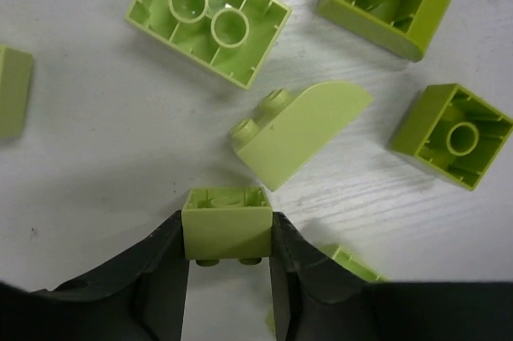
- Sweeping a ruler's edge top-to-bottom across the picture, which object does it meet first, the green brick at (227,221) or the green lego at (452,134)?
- The green lego.
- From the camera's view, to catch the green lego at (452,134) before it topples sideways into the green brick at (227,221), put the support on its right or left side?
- Left.
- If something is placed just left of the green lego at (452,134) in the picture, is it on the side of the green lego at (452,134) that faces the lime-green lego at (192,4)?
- Yes.
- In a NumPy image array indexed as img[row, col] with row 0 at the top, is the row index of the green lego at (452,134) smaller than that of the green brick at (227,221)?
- Yes.
